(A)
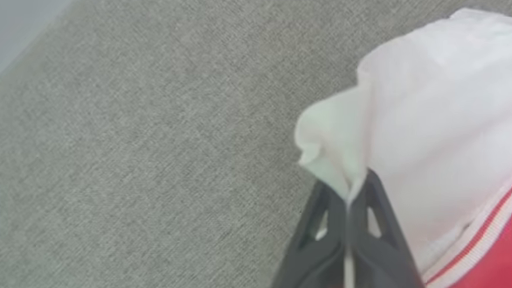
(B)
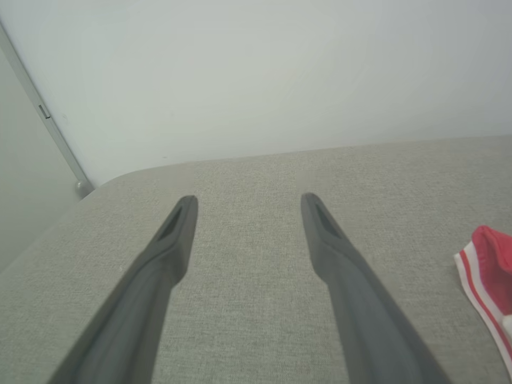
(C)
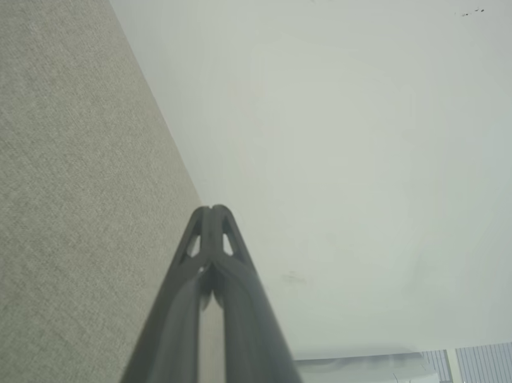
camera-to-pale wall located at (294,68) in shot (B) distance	53.3 cm
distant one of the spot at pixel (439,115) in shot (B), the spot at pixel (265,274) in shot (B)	the spot at pixel (439,115) in shot (B)
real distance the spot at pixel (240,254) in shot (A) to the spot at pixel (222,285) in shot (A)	1.5 cm
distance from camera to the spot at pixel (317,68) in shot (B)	52.5 cm
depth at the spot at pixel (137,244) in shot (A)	21.4 cm
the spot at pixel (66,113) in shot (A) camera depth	23.9 cm
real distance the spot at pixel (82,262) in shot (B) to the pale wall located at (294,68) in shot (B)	49.7 cm
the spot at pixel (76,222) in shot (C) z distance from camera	18.7 cm
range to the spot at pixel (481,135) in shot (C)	60.4 cm
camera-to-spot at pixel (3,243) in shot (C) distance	13.9 cm
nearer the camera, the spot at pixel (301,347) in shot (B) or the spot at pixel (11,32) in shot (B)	the spot at pixel (301,347) in shot (B)
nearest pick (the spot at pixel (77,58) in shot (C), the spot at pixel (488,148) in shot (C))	the spot at pixel (77,58) in shot (C)
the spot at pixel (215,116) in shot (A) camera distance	21.3 cm
